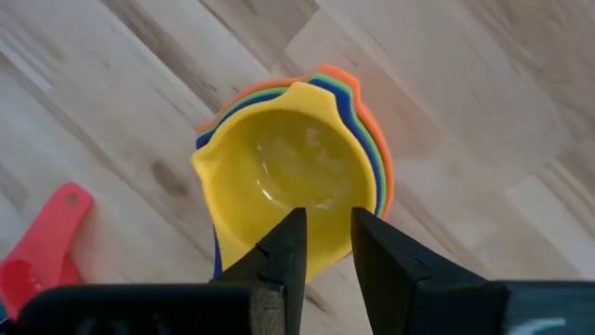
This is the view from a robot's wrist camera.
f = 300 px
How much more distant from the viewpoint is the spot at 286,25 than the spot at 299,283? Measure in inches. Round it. The spot at 286,25 sits deeper in the scene than the spot at 299,283, by 3 in.
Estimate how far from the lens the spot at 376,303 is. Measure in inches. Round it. The distance between the lens and the spot at 376,303 is 3 in.
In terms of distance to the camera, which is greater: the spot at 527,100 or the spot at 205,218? Comparing how far the spot at 527,100 and the spot at 205,218 are from the camera, the farther is the spot at 205,218.
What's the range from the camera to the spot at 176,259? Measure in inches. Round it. The spot at 176,259 has a depth from the camera of 9 in.
